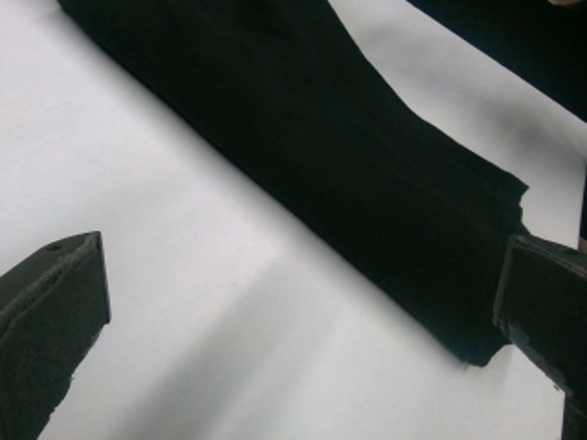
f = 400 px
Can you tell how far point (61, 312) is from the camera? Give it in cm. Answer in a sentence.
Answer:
Looking through the camera, point (61, 312) is about 6.8 cm away.
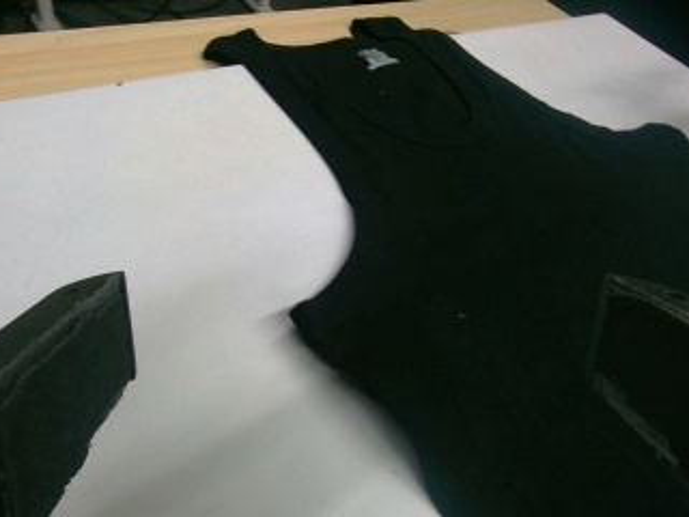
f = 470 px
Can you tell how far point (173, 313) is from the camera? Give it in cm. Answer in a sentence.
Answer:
Looking through the camera, point (173, 313) is about 18.8 cm away.
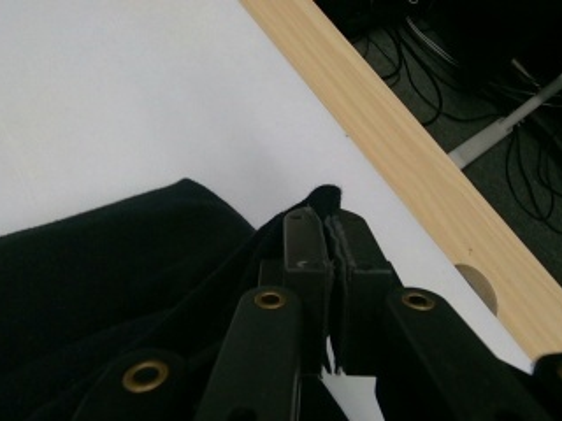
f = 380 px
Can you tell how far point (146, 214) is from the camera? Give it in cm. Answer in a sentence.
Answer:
Looking through the camera, point (146, 214) is about 21.4 cm away.
